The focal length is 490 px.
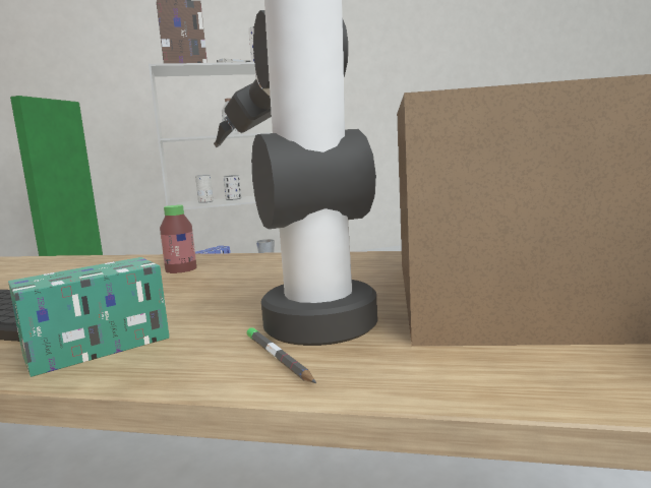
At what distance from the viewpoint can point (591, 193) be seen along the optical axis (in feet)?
1.308

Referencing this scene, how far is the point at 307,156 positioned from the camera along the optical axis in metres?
0.438

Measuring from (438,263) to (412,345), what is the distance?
0.079 metres

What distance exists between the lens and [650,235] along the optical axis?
1.311ft

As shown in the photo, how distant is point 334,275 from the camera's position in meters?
0.472

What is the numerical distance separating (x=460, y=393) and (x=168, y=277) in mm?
526

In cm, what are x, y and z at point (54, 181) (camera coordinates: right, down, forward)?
(-121.5, -28.0, 220.6)

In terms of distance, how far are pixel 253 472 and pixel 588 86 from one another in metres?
1.161

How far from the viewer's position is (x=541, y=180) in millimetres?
401

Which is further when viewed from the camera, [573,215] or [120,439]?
[120,439]

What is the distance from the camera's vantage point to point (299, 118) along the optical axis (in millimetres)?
435

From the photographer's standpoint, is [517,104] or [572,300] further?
[572,300]

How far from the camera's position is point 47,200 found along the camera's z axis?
2164mm

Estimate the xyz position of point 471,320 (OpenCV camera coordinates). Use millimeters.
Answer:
(128, 67, 432)

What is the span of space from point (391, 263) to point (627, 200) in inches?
15.19

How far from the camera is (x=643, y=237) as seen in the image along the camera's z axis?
1.314 ft
